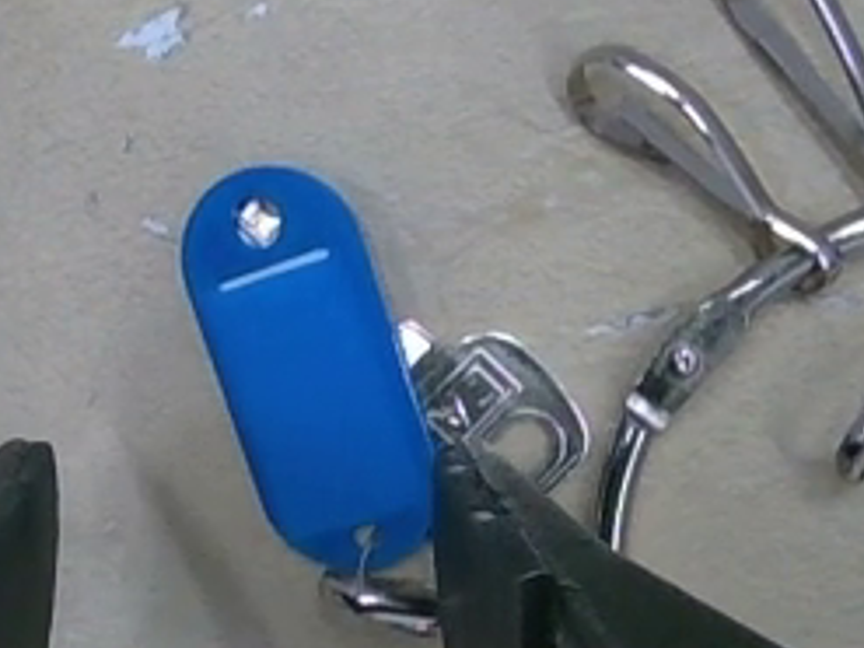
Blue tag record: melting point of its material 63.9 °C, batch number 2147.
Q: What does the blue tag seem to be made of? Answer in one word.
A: Plastic
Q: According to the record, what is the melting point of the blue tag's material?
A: The melting point of the blue tag's material is 63.9 °C.
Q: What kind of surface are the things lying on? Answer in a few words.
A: A worn, beige-grey surface
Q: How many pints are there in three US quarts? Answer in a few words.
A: Six pints
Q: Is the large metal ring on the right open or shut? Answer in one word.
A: Shut
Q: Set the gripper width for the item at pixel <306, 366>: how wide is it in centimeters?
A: 2.1
